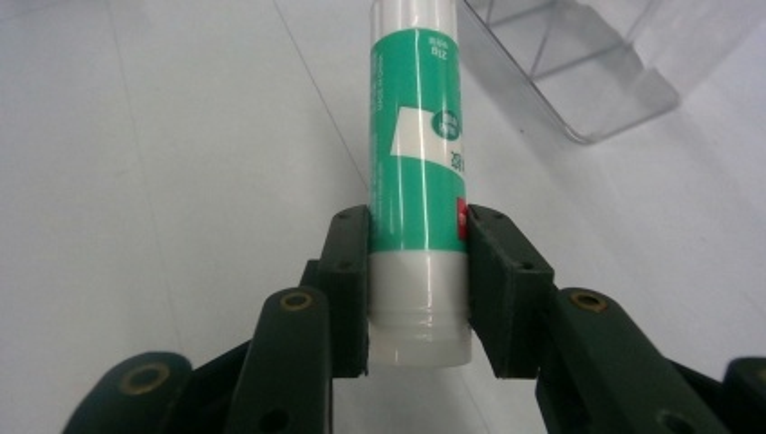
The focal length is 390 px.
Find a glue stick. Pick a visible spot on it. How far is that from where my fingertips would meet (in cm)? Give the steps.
Where the fingertips would meet: at (413, 246), depth: about 11.2 cm
Glue stick: at (418, 257), depth: about 7.9 cm
Ahead = object depth - fingertip depth = 7.9 - 11.2 = -3.3 cm
Right of the fingertips: about -0.2 cm
Down from the fingertips: about 0.0 cm
Distance = sqrt(ahead^2 + right^2 + down^2) = sqrt((-3.3)^2 + (-0.2)^2 + 0.0^2) = 3.3 cm
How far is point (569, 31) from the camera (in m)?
0.201
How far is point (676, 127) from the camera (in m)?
0.176
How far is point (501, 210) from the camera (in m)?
0.165
